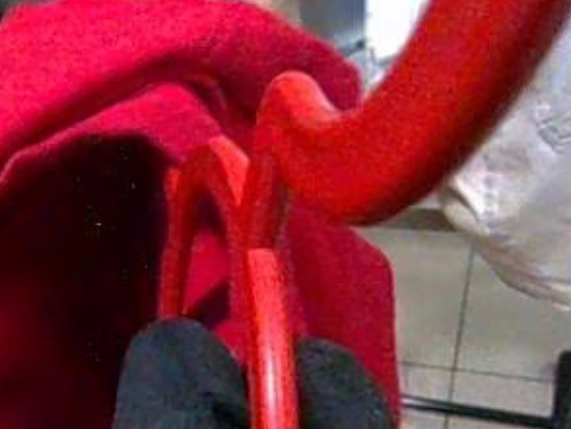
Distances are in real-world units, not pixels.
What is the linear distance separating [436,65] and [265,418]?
33mm

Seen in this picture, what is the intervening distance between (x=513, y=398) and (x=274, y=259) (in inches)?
38.26

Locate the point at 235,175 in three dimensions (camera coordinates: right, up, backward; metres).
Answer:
(-0.006, 0.004, -0.089)

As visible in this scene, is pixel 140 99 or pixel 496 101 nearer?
pixel 496 101

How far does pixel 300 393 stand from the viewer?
0.248ft

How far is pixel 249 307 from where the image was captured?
0.078m

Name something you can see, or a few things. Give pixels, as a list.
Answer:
- thin red plastic hanger (268,340)

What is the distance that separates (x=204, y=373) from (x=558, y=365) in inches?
39.62

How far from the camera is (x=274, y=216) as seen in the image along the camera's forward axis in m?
0.079

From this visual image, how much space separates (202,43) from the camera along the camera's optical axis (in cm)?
12.9

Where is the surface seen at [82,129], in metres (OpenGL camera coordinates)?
(-0.030, 0.013, -0.114)

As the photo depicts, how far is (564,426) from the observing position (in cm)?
87.1

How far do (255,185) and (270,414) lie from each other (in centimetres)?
2.3

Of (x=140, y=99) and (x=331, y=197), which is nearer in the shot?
(x=331, y=197)

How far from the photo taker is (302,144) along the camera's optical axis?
0.064 meters

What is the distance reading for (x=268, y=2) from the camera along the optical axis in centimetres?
50.0

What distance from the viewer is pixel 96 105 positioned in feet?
0.402
